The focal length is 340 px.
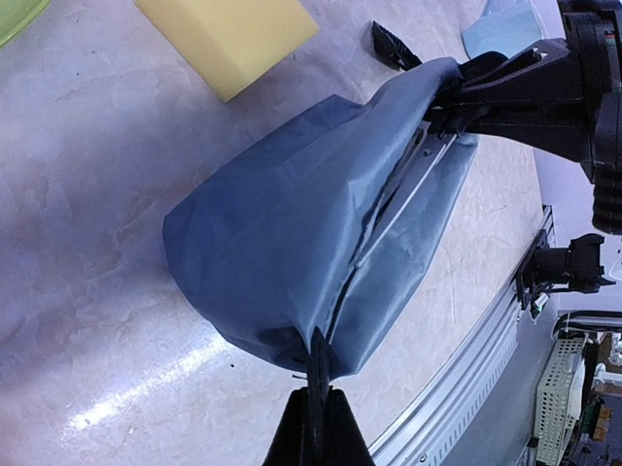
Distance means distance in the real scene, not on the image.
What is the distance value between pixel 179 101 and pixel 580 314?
908mm

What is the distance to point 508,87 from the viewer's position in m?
0.133

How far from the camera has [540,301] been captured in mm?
541

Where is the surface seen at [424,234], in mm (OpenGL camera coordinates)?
(46, 0, -136)

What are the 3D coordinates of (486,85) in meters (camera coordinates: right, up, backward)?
(0.086, 0.073, -0.144)

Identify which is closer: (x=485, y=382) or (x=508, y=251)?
(x=485, y=382)

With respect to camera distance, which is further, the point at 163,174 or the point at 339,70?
the point at 339,70

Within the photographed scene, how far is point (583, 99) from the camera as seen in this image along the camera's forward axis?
11.1 cm

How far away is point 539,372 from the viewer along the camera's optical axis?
591 millimetres

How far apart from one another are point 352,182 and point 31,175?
0.449 ft

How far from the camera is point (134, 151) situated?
0.146 m

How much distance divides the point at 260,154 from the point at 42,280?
4.96 inches

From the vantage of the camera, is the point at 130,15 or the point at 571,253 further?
the point at 571,253

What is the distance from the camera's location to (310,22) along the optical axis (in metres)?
0.176

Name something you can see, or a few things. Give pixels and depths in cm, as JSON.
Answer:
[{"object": "tiny black guard", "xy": [394, 44], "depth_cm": 25.2}]

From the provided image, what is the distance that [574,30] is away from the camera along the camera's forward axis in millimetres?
97

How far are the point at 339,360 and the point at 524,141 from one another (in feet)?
0.453

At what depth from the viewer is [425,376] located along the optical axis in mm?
293
